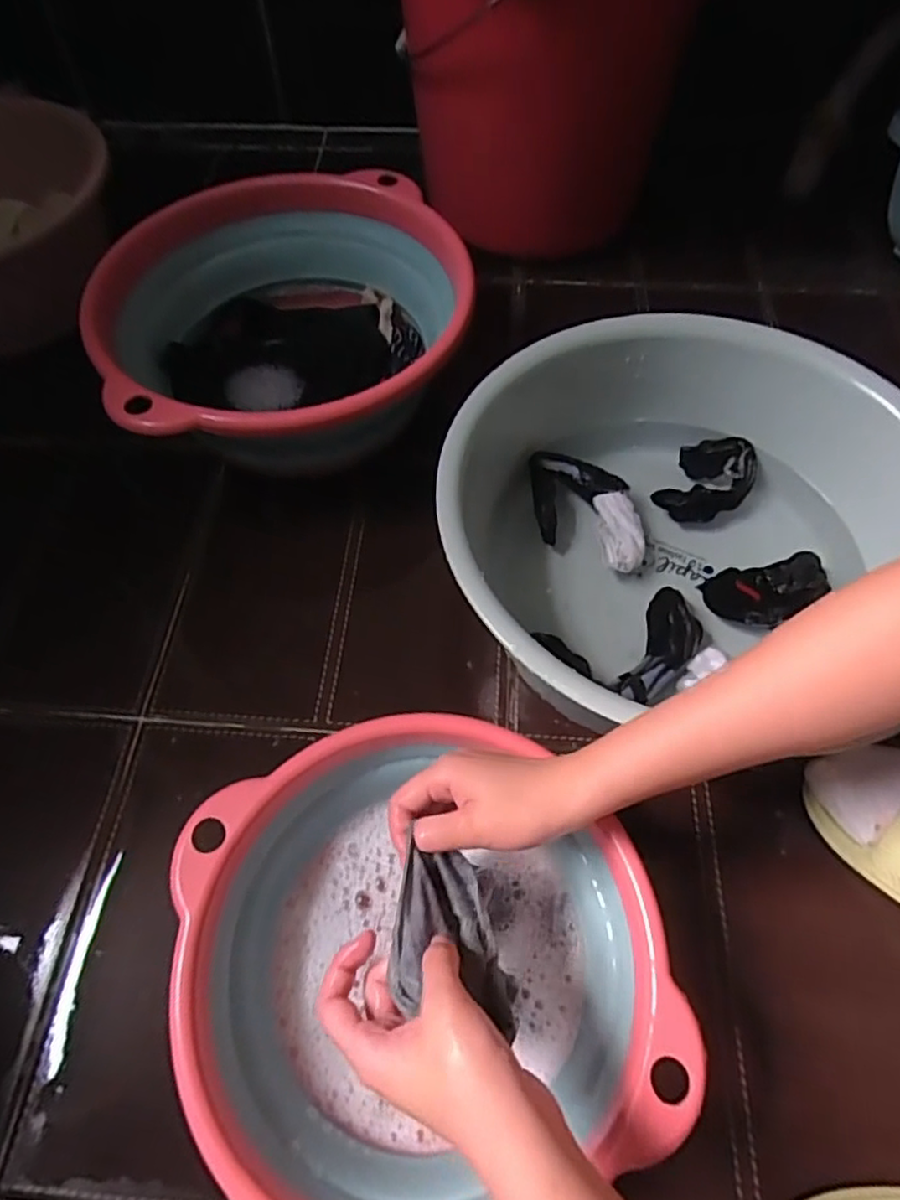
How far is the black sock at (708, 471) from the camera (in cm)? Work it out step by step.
Endpoints: (652, 493), (749, 493)
Physical size: about 9.1 cm
Size in pixels = 749 - 652 = 97 px
Focal length: about 650 px
Distance from the camera = focal length * physical size / size in pixels = 650 * 9.1 / 97 = 61.0 cm
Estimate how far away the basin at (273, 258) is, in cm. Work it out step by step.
Endpoints: (78, 311), (473, 311)
Physical size: about 39.5 cm
Size in pixels = 473 - 78 = 395 px
Distance from the camera = focal length * physical size / size in pixels = 650 * 39.5 / 395 = 65.0 cm
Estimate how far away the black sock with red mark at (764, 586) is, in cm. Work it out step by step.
Endpoints: (707, 608), (828, 580)
Physical size: about 10.5 cm
Size in pixels = sqrt((828 - 707)^2 + (608 - 580)^2) = 124 px
Distance from the camera = focal length * physical size / size in pixels = 650 * 10.5 / 124 = 55.0 cm
